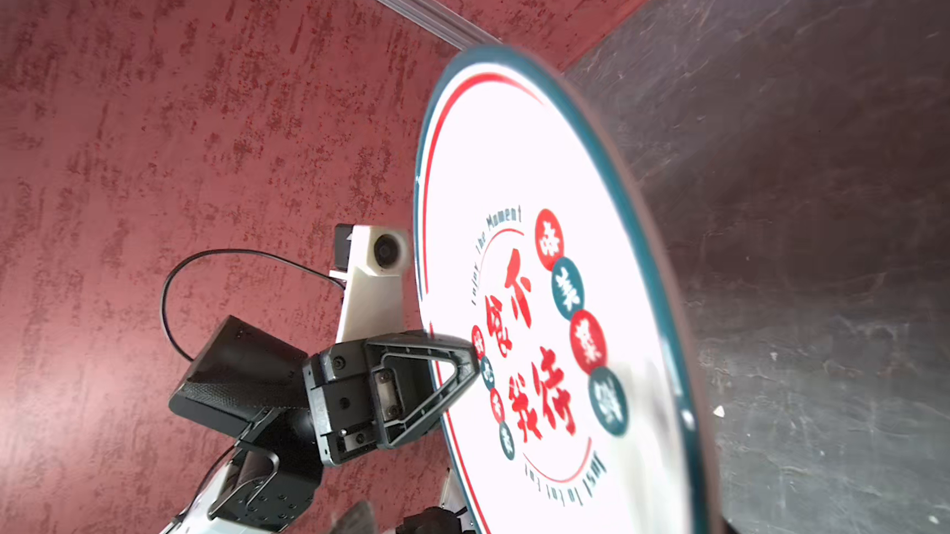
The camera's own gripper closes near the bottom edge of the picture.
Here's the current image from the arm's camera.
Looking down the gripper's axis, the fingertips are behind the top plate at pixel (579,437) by three centimetres.
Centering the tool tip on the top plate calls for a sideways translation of two centimetres right.
